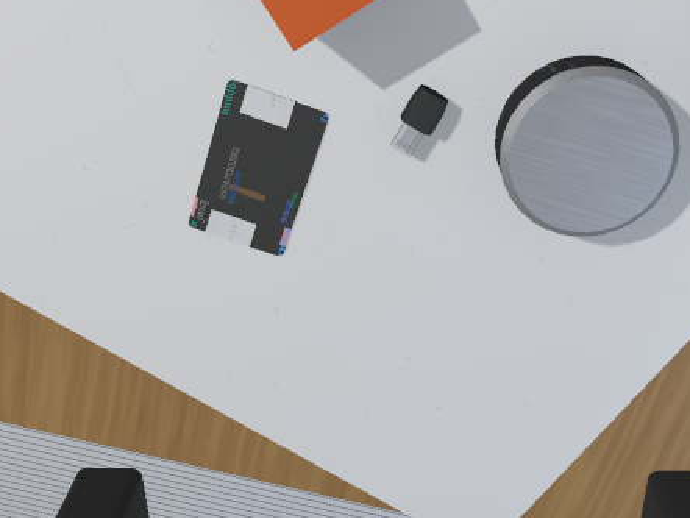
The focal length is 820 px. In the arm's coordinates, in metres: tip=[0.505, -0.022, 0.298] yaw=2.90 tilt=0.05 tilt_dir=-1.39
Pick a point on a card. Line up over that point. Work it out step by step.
Card: pixel (256, 167)
Where the gripper would land: (407, 96)
Gap right in the picture ≈ -0.079 m
Gap up in the picture ≈ -0.038 m
Picture right, in the arm's axes = (cos(yaw), sin(yaw)) = (cos(2.90), sin(2.90)) = (-0.971, 0.239)
Picture up, in the arm's axes = (-sin(yaw), cos(yaw)) = (-0.239, -0.971)
Move = gap right · picture right + gap up · picture up = -0.079 · (-0.971, 0.239) + (-0.038) · (-0.239, -0.971) = (0.086, 0.018) m
Target = tip + move = (0.505, -0.022) + (0.086, 0.018) = (0.591, -0.004) m
Length of the move = √(0.086² + 0.018²) = 0.088 m
Already lined up (within 0.02 m)? 0.088 ≥ 0.02, so no
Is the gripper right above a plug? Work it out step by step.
Plug: pixel (419, 119)
Where the gripper would land: (407, 96)
Gap right in the picture ≈ 0.006 m
Gap up in the picture ≈ -0.008 m
Picture right, in the arm's axes = (cos(yaw), sin(yaw)) = (cos(2.90), sin(2.90)) = (-0.971, 0.239)
Picture up, in the arm's axes = (-sin(yaw), cos(yaw)) = (-0.239, -0.971)
Move = gap right · picture right + gap up · picture up = 0.006 · (-0.971, 0.239) + (-0.008) · (-0.239, -0.971) = (-0.004, 0.009) m
Target = tip + move = (0.505, -0.022) + (-0.004, 0.009) = (0.501, -0.013) m
Length of the move = √((-0.004)² + 0.009²) = 0.010 m
Lined up (within 0.02 m)? 0.010 < 0.02, so yes
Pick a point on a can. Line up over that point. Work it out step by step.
Can: pixel (586, 145)
Where the gripper would land: (407, 96)
Gap right in the picture ≈ 0.085 m
Gap up in the picture ≈ -0.014 m
Picture right, in the arm's axes = (cos(yaw), sin(yaw)) = (cos(2.90), sin(2.90)) = (-0.971, 0.239)
Picture up, in the arm's axes = (-sin(yaw), cos(yaw)) = (-0.239, -0.971)
Move = gap right · picture right + gap up · picture up = 0.085 · (-0.971, 0.239) + (-0.014) · (-0.239, -0.971) = (-0.079, 0.034) m
Target = tip + move = (0.505, -0.022) + (-0.079, 0.034) = (0.426, 0.012) m
Length of the move = √((-0.079)² + 0.034²) = 0.086 m
Already lined up (within 0.02 m)? 0.086 ≥ 0.02, so no
